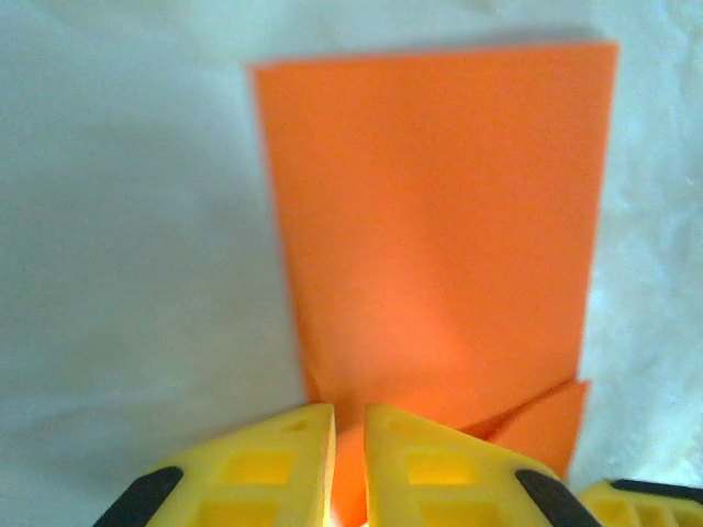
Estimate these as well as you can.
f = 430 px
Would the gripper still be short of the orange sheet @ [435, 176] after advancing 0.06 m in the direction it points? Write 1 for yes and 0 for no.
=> 0
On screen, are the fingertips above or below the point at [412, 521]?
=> above
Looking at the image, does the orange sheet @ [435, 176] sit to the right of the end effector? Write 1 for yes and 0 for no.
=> 1
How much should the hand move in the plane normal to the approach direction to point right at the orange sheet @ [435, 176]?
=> 0.019 m to the right, 0.048 m up
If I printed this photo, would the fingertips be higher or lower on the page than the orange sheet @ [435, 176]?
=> lower
